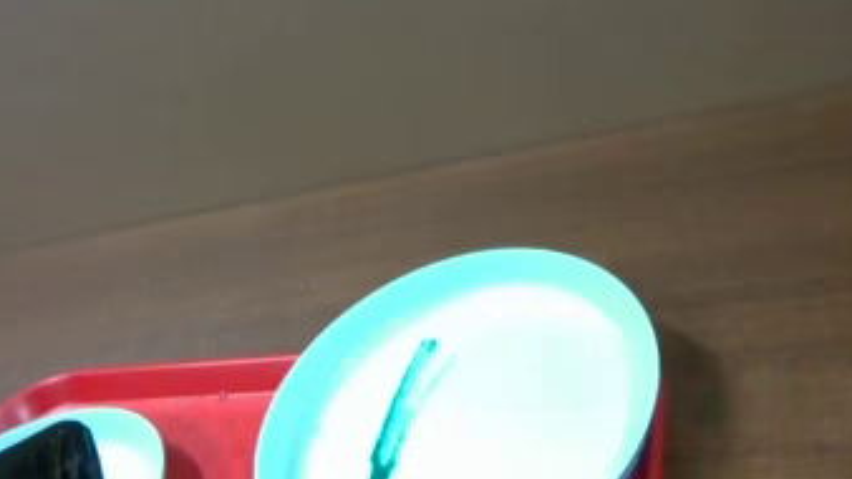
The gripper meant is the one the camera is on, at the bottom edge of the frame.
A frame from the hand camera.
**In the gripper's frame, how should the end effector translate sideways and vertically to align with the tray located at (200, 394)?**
left: 16.9 centimetres, then down: 24.1 centimetres

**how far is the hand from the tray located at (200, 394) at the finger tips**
41.6 centimetres

